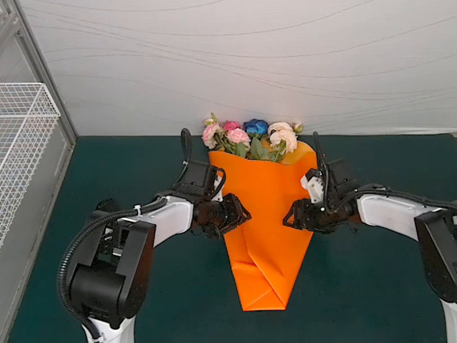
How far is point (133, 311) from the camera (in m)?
0.544
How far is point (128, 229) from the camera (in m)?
0.581
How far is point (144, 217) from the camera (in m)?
0.604
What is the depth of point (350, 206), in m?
0.777
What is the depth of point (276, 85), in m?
1.152
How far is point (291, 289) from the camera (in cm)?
92.7
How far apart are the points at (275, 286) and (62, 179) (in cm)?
66.5
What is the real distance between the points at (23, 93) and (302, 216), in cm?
61.2
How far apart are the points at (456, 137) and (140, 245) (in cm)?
107.2
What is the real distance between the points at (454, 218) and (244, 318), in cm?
49.2
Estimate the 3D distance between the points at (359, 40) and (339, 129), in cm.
31.5
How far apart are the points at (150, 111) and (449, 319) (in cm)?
92.9
